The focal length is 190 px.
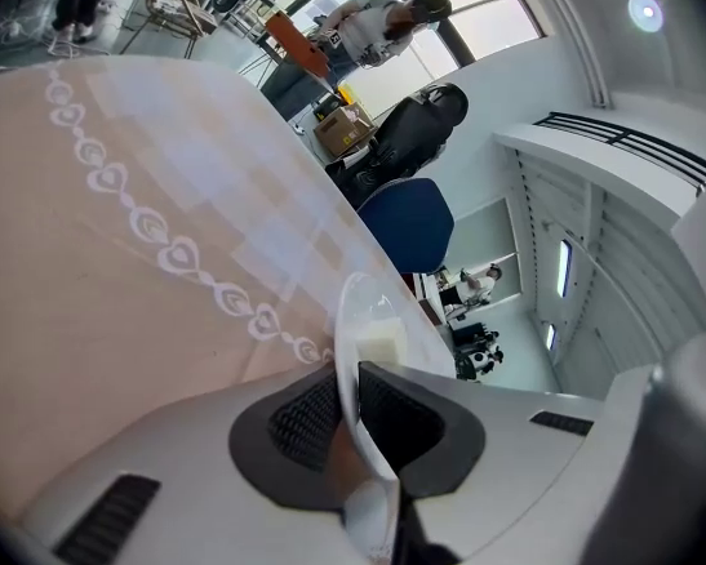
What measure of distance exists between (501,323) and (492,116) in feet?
15.888

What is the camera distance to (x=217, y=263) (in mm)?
78

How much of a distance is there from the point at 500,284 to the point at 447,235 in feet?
15.653

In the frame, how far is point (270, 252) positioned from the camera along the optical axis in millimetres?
106

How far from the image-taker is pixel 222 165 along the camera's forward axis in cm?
9.1

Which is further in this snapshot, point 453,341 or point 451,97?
point 453,341

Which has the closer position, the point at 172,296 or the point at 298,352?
the point at 172,296

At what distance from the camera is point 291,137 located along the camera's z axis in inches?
6.59

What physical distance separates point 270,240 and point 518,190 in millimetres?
4369

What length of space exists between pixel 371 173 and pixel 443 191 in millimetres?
2854

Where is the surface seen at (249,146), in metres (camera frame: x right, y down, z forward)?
(-0.078, -0.101, 0.115)

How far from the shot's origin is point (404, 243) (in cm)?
82.2

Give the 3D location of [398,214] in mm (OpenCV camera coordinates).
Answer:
(183, -272, 743)

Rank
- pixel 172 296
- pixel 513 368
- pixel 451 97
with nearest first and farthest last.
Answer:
pixel 172 296 < pixel 451 97 < pixel 513 368

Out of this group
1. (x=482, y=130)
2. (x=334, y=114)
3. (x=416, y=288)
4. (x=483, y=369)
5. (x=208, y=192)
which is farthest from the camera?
(x=483, y=369)

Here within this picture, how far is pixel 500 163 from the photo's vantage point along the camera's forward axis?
8.178 ft

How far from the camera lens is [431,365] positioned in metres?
0.275

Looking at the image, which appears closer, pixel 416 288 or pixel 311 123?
pixel 416 288

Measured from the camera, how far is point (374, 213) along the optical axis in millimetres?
743

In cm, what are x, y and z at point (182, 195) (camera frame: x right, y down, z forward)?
(-8.0, -4.0, 6.8)

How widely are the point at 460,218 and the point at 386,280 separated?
3.903 meters

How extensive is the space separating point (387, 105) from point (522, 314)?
578.5cm

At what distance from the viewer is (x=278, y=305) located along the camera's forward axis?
0.100 meters
